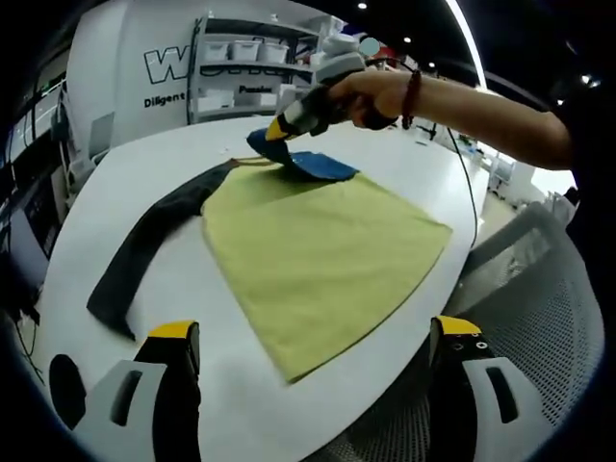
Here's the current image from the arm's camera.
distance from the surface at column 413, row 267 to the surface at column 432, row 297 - 51 millimetres
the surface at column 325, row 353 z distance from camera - 150 millimetres
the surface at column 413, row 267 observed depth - 243 millimetres
